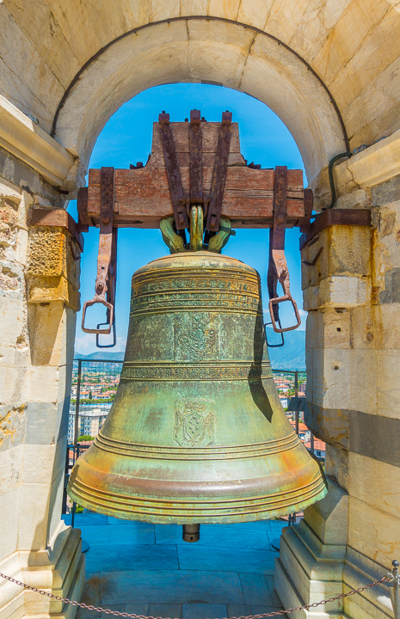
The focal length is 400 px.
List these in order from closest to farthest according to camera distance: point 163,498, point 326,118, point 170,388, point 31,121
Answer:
point 163,498 < point 170,388 < point 31,121 < point 326,118

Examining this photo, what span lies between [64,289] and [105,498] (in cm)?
140

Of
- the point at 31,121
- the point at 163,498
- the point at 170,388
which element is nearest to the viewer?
the point at 163,498

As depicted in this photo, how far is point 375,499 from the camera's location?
2533mm

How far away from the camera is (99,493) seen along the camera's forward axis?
1.67 m

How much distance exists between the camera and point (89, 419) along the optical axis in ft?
17.7

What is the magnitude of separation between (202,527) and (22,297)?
3.36 m

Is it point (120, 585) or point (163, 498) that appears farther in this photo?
point (120, 585)

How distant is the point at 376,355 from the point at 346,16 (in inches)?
88.3

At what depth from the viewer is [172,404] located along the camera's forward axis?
6.05 feet

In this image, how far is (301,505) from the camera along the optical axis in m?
1.69

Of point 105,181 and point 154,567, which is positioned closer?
point 105,181

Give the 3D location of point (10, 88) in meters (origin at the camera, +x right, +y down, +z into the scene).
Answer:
(-1.15, -1.35, 2.42)

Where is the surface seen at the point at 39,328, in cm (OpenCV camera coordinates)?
(-106, 13, 262)

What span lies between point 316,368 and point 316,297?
522 millimetres

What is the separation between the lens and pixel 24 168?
8.34 ft

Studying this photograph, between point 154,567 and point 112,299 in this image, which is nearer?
point 112,299

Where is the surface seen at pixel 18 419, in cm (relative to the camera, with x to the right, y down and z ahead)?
(-115, 70, 251)

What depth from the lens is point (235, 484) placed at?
1.60m

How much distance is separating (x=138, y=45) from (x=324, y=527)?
3.60 metres

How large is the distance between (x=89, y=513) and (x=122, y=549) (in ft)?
3.85

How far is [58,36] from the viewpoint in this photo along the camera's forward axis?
8.64 feet

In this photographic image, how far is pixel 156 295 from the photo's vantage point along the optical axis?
2055 millimetres
